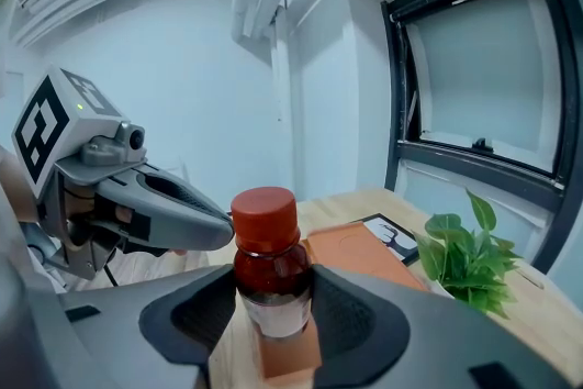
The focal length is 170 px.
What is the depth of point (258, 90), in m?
1.64
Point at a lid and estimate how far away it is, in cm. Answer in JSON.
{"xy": [265, 218], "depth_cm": 7.8}
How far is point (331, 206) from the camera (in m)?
0.61
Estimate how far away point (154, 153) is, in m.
1.56
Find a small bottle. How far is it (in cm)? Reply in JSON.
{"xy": [272, 266], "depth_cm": 8.5}
